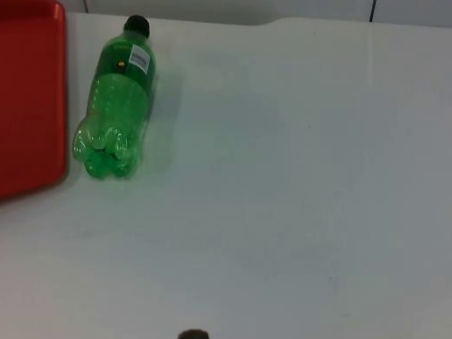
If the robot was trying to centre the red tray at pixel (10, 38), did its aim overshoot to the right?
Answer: Yes
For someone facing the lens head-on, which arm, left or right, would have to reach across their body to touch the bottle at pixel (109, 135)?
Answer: Left
